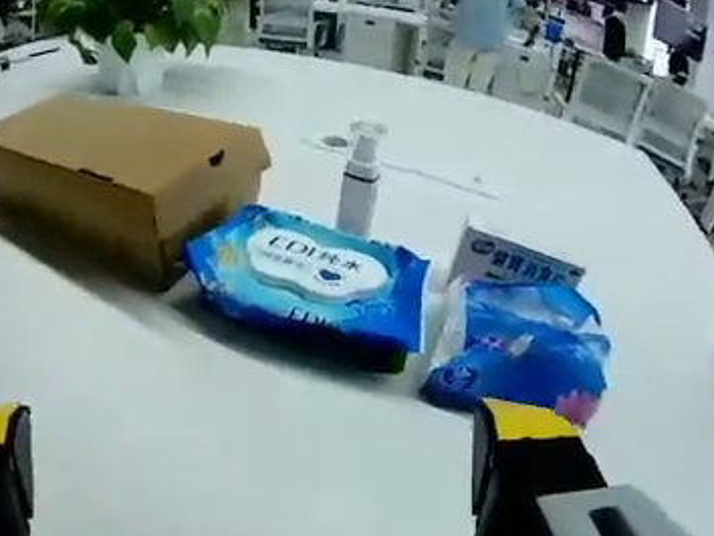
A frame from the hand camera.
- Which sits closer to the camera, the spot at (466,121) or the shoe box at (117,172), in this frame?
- Looks like the shoe box at (117,172).
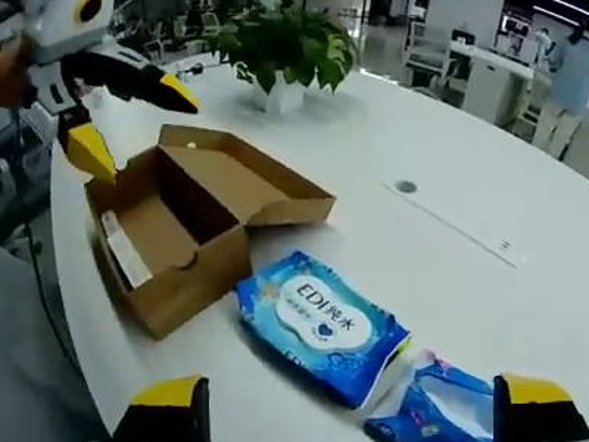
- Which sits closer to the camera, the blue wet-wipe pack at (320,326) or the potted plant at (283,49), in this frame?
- Looks like the blue wet-wipe pack.
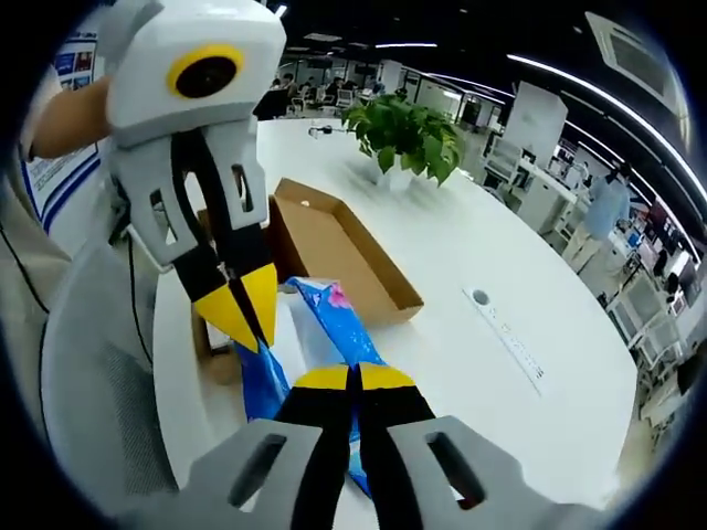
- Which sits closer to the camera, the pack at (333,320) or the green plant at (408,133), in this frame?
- Looks like the pack.
